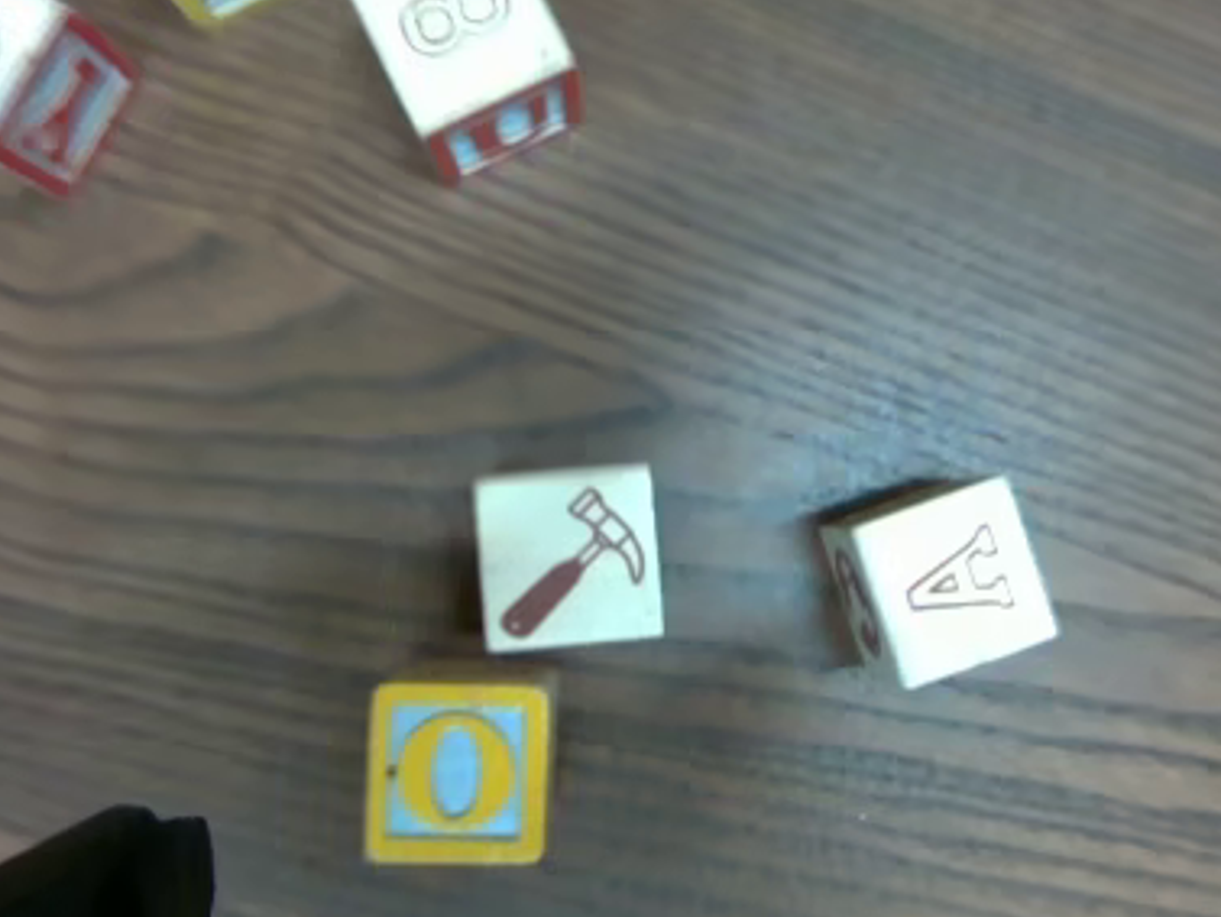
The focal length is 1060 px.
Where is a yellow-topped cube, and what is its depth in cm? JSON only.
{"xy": [464, 720], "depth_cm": 17.7}
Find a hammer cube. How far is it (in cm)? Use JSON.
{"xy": [565, 520], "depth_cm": 17.9}
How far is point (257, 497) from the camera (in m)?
0.205
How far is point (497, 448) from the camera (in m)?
0.208
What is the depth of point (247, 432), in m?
0.205
